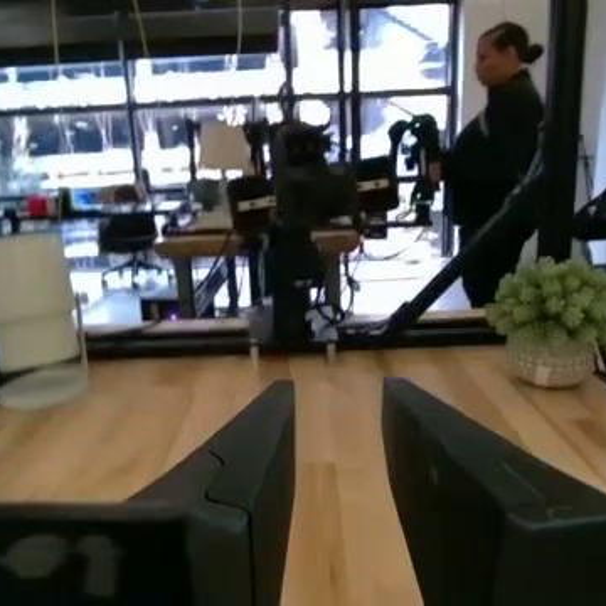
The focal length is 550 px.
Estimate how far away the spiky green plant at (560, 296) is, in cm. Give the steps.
Real size ≈ 9.5 cm
Opposite edges: (556, 345), (564, 261)
Size in the image = √((564 - 556)² + (345 - 261)²) = 84 px
Depth = focal length · real size / size in the image = 550 · 9.5 / 84 = 62.2 cm
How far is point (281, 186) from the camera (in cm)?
58.0
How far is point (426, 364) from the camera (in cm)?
71.0
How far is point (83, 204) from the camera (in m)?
4.310
